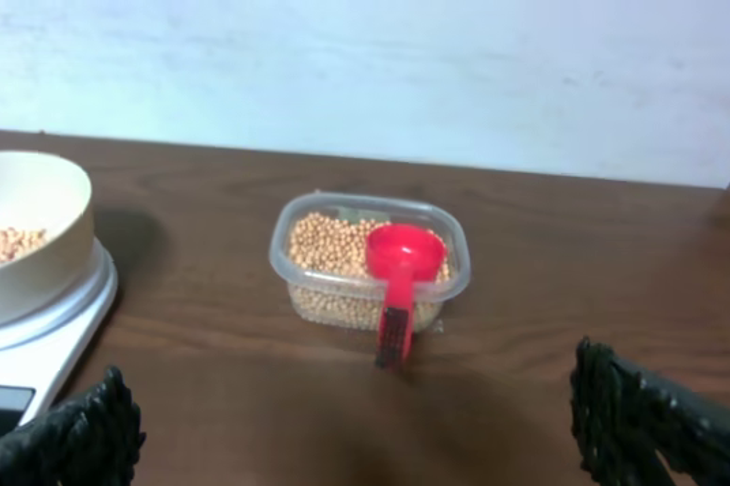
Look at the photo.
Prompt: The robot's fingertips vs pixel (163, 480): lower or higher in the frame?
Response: higher

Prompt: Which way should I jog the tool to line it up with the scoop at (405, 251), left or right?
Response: right

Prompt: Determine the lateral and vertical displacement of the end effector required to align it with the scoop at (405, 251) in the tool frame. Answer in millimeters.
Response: right 54 and down 90

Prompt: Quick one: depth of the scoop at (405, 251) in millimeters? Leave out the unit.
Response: 373

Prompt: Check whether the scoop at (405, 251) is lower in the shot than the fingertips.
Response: no

